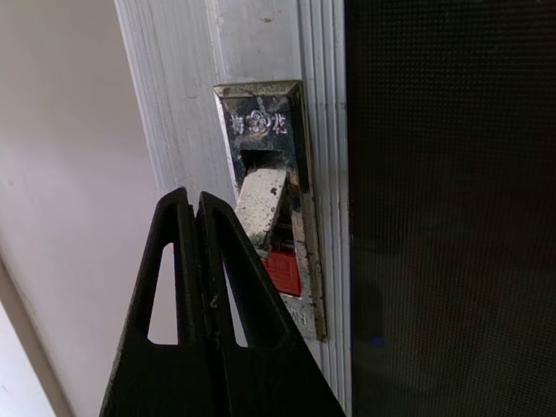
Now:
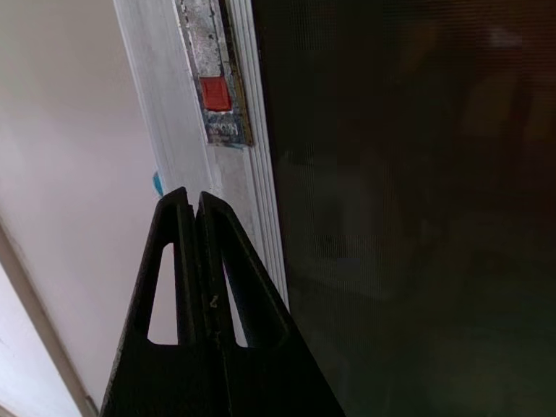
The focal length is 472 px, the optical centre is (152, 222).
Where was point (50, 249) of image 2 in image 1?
[59, 307]
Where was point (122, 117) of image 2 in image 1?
[143, 188]
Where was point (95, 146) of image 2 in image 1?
[112, 213]
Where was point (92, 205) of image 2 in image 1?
[105, 271]
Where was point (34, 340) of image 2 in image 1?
[38, 394]
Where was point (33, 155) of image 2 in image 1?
[46, 214]
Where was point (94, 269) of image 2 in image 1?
[105, 334]
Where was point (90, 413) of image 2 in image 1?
out of view
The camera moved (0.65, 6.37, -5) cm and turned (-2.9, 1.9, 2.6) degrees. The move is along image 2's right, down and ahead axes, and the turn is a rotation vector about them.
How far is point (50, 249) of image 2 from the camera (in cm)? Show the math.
In image 1: (59, 307)
Lens distortion: small
Corrected for the turn = (59, 307) rotated by (2.9, -1.9, -2.6) degrees = (47, 288)
Parallax in y = 288 − 249 = 39 px
Pixels from centre = 288 − 222 = 66 px
Depth = (focal length × move down − pixels from centre × move ahead) ÷ parallax = (472 × 6.37 − 66 × (-5)) ÷ 39 = (3006.64 − (-330)) ÷ 39 = 3336.64 ÷ 39 = 85.6 cm
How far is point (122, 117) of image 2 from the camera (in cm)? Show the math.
In image 1: (143, 188)
Lens distortion: small
Corrected for the turn = (143, 188) rotated by (2.9, -1.9, -2.6) degrees = (125, 165)
Parallax in y = 165 − 117 = 48 px
Pixels from centre = 165 − 222 = -57 px
Depth = (focal length × move down − pixels from centre × move ahead) ÷ parallax = (472 × 6.37 − (-57) × (-5)) ÷ 48 = (3006.64 − 285) ÷ 48 = 2721.64 ÷ 48 = 56.7 cm
